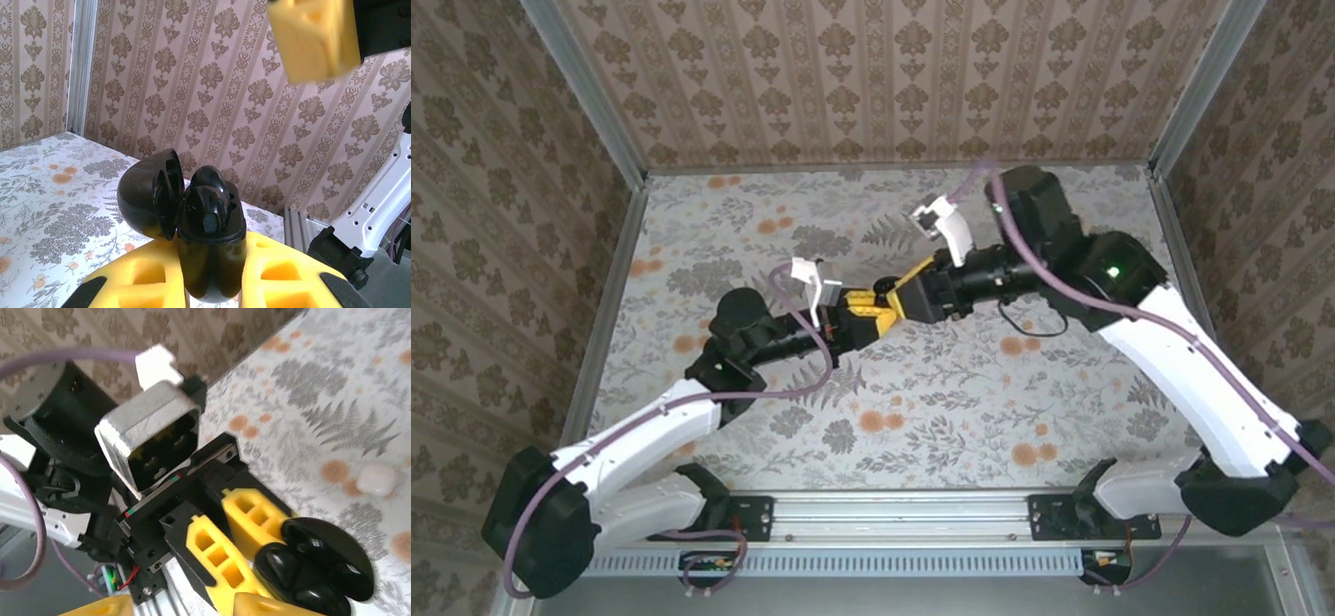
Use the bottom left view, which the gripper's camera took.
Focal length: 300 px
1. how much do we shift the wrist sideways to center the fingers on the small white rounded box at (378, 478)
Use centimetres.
Right 27.8 centimetres.
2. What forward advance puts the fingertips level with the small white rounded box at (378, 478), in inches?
12.3 inches.
